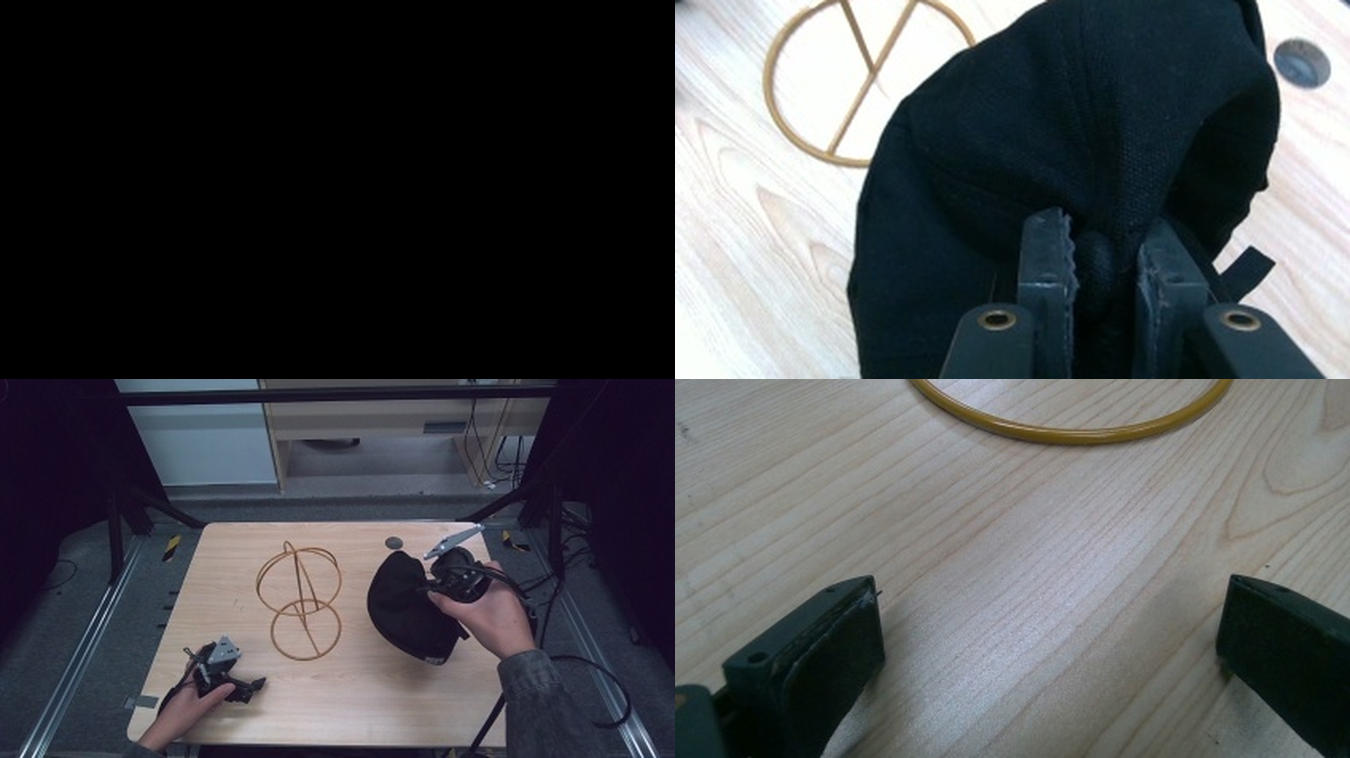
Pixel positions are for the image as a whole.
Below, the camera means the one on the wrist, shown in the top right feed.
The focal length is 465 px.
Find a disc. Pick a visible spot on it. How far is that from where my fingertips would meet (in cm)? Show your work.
Where the fingertips would meet: at (1089, 244), depth ~ 11.2 cm
Disc: at (1301, 63), depth ~ 39.0 cm
Forward = object depth - fingertip depth = 39.0 - 11.2 = 27.8 cm
Right of the fingertips ~ 20.2 cm
Down from the fingertips ~ -13.7 cm
Total distance = sqrt(forward**2 + right**2 + down**2) = sqrt(27.8**2 + 20.2**2 + (-13.7)**2) = 37.0 cm
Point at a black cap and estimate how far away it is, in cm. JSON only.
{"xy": [1072, 143], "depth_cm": 9.9}
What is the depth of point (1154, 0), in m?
0.103
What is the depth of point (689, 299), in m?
0.288
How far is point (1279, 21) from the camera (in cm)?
40.0
